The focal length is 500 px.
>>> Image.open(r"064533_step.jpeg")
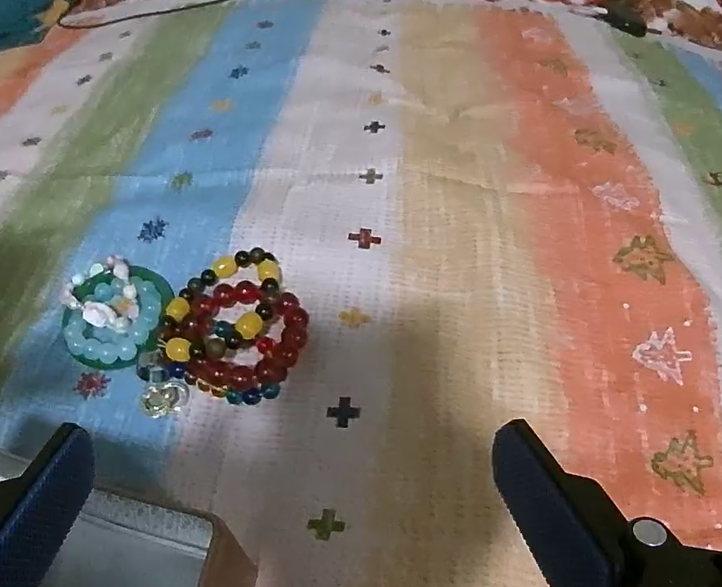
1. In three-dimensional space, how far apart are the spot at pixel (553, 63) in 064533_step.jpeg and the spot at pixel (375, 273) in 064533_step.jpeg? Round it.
14 inches
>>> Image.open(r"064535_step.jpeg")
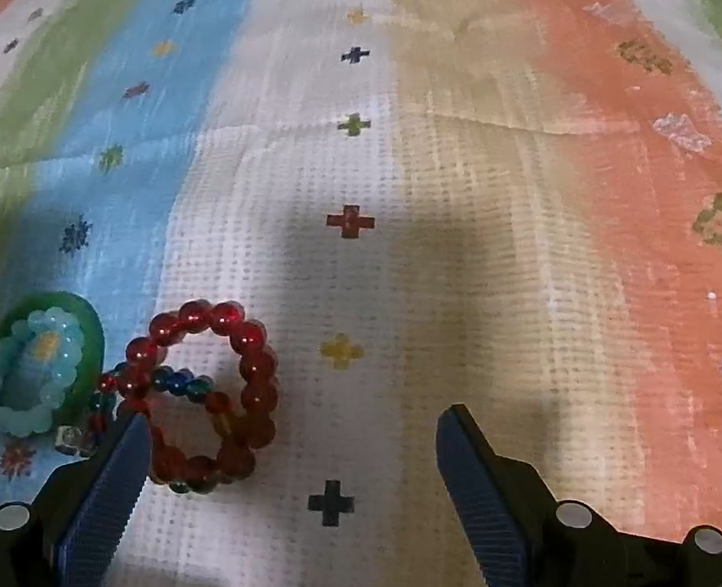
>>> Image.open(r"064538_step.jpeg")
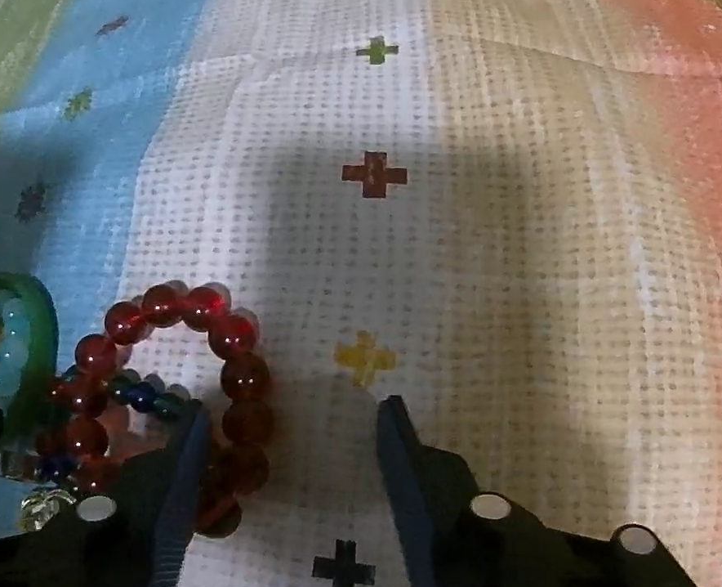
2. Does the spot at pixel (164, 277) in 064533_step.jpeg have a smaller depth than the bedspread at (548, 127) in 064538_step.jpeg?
No
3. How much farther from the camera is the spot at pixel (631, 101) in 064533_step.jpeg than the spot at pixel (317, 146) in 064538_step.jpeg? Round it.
11 inches
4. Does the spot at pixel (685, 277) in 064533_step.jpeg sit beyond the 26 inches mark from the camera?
No
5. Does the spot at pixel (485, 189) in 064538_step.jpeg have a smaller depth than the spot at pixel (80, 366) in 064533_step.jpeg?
Yes
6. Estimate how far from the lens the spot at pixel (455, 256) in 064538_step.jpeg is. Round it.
6 inches
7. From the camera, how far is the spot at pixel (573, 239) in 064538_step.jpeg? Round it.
6 inches
